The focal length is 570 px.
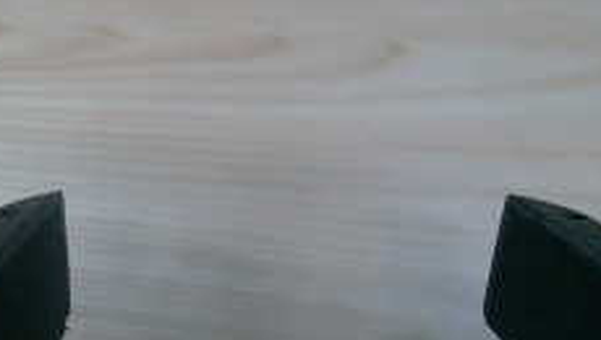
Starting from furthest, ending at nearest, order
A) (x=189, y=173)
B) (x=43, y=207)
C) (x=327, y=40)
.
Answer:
(x=327, y=40) → (x=189, y=173) → (x=43, y=207)

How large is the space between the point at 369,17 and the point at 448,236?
0.230ft

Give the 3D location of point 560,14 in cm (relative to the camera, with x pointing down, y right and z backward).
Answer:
(-4.3, 7.2, -17.3)

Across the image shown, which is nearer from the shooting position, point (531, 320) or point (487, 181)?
point (531, 320)

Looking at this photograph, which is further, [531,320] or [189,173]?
[189,173]

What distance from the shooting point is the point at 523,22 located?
0.562 feet

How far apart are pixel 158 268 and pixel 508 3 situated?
0.408 feet

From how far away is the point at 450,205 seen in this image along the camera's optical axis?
14.0 cm

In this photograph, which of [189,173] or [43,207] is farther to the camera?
[189,173]

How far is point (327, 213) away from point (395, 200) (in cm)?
1.7

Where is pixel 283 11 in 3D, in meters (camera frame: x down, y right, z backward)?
(-0.046, -0.006, -0.170)

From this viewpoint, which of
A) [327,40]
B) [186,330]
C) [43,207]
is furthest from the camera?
[327,40]

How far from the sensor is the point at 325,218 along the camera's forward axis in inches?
5.34

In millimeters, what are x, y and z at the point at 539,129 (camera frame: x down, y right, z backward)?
(-10, 59, -152)

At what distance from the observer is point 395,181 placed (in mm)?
142

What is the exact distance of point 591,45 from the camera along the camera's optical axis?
167 millimetres

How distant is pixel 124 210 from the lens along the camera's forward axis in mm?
133

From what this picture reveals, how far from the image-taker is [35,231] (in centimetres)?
8.0

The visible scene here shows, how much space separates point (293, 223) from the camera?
0.440 ft

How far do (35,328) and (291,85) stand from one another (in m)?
0.097

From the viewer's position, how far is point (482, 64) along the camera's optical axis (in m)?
0.163

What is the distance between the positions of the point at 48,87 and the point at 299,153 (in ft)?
0.237
